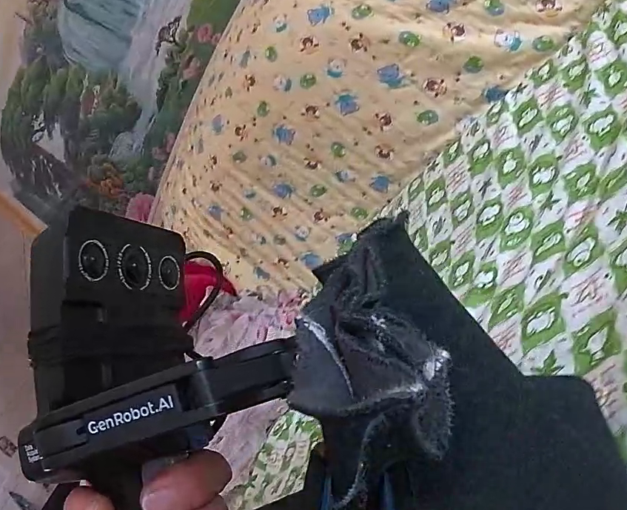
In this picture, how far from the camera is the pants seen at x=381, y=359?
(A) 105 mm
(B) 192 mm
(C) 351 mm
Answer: (A) 105 mm
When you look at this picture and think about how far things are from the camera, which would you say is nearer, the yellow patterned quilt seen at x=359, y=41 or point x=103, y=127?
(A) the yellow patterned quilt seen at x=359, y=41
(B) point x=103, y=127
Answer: (A) the yellow patterned quilt seen at x=359, y=41
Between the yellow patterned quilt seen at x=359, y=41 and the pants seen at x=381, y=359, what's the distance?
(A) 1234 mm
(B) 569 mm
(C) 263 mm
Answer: (B) 569 mm
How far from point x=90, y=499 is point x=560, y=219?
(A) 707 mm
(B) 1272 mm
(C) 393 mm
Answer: (C) 393 mm
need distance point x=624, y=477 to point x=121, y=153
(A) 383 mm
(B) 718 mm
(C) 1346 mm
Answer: (C) 1346 mm
